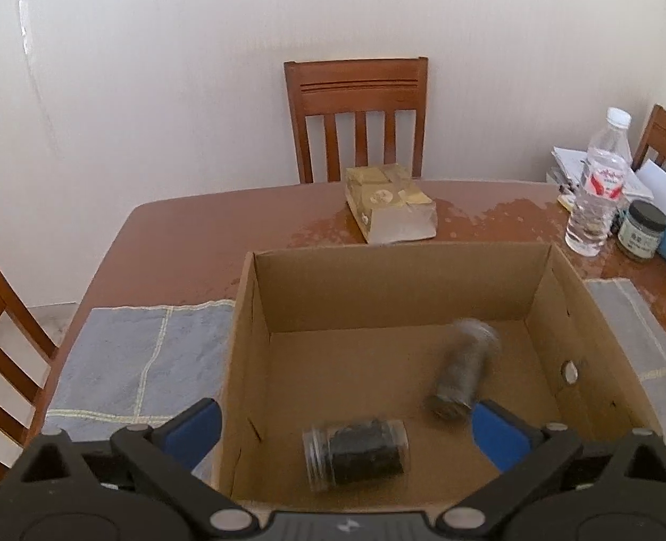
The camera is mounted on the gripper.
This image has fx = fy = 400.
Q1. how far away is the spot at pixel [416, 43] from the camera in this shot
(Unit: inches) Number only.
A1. 36.9

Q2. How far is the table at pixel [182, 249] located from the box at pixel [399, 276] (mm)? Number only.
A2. 321

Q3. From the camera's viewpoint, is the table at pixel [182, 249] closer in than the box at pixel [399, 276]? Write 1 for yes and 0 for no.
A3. 0

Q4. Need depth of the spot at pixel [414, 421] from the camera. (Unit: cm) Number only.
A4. 31.8

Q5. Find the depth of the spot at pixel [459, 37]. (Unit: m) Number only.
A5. 0.923

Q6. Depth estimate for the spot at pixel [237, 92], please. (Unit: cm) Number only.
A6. 99.5

